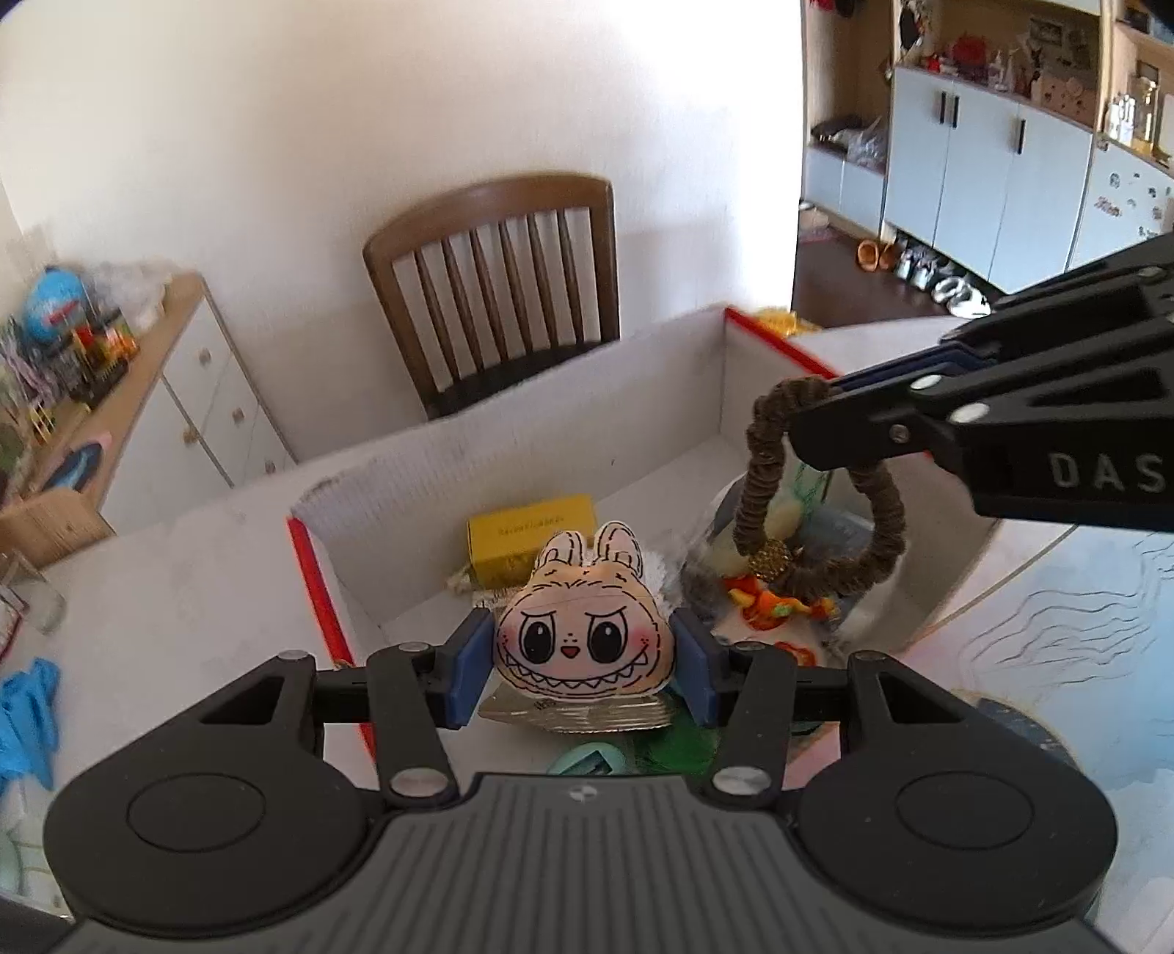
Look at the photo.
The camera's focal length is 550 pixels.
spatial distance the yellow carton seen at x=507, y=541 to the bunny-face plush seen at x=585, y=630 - 6.3 inches
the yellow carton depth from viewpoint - 11.4 inches
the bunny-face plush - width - 1.6 inches
